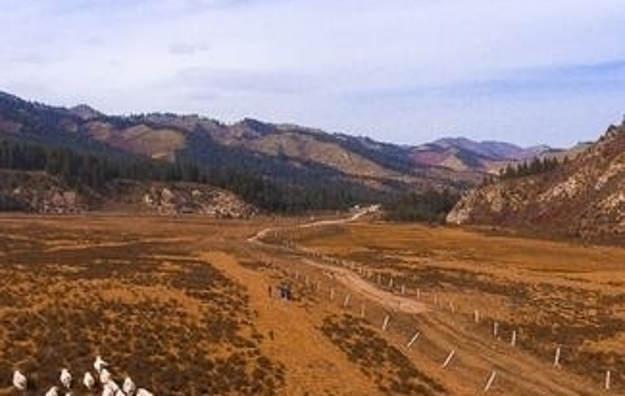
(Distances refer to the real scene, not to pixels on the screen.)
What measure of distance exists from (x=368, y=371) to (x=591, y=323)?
979 inches

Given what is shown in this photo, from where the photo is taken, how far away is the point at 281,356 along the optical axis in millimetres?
40058

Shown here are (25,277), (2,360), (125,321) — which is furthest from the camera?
(25,277)

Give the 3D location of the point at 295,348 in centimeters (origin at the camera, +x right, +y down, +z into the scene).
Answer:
(-93, 826, 4195)

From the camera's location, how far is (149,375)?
34.6 meters

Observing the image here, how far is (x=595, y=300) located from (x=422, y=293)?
15.3 meters

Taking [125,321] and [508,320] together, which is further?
[508,320]

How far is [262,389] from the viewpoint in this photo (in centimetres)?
3434

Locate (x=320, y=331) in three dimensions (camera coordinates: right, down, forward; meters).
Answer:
(0.48, 8.15, 46.69)

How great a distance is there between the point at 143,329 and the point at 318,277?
1342 inches

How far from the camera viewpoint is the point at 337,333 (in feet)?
154

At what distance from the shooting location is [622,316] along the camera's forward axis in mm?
59668

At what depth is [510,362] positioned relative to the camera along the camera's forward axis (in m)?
44.0

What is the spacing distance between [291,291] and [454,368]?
21.1 meters

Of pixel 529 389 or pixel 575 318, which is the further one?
pixel 575 318

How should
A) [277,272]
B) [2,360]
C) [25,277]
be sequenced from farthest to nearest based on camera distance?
[277,272]
[25,277]
[2,360]

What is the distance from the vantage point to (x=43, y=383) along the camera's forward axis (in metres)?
31.7

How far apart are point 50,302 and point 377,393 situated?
852 inches

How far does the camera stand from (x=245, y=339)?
4249 centimetres

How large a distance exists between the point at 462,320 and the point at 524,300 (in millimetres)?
12082

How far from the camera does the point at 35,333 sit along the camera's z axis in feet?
127

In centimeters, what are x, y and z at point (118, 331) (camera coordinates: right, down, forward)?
(-1029, 713, 4115)
